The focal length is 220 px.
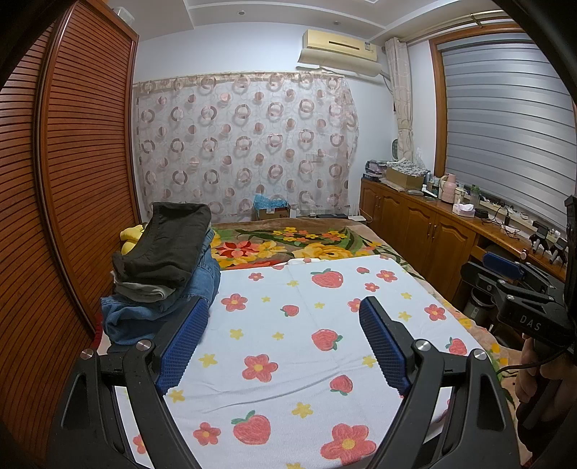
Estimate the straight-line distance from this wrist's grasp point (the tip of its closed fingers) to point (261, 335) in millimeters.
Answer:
238

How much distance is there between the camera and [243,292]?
1.436ft

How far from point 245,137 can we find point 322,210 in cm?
104.1

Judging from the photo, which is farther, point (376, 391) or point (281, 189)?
point (281, 189)

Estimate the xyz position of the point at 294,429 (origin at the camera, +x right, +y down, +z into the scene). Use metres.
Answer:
(0.012, 0.217, 0.194)

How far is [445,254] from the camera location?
1228 mm

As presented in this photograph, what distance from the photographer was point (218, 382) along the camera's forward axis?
0.252 metres

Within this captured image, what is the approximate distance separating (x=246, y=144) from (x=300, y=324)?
189.3 cm

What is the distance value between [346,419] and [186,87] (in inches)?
92.05

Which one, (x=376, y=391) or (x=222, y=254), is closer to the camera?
(x=376, y=391)

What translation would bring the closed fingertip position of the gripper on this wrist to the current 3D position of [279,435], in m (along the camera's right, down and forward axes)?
(-0.004, 0.186, 0.056)

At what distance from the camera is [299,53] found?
5.178 feet

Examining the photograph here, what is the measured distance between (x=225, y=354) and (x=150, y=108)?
2.232 metres

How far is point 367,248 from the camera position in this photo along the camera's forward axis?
1.227 m

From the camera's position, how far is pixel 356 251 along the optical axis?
118.8 cm

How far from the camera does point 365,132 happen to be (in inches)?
78.74

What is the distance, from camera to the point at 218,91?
162.9cm

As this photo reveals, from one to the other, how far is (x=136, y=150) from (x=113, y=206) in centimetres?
127.7

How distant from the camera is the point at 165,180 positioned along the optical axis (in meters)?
1.874

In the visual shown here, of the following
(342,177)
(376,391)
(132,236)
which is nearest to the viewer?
(376,391)

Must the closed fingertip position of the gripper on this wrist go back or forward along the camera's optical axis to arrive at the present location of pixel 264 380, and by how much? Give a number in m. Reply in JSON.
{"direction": "forward", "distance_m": 0.131}

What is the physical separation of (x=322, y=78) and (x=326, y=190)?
3.832 feet

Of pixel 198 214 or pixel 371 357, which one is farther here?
pixel 198 214

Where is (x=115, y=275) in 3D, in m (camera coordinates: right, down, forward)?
(-0.263, 0.049, 0.274)

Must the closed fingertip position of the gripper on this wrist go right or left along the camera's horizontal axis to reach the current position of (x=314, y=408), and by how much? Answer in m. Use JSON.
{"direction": "right", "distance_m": 0.039}

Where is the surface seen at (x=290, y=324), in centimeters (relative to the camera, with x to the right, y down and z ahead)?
(1.2, 13.6, 36.0)

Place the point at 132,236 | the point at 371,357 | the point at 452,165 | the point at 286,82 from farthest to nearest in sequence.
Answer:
the point at 286,82
the point at 452,165
the point at 132,236
the point at 371,357
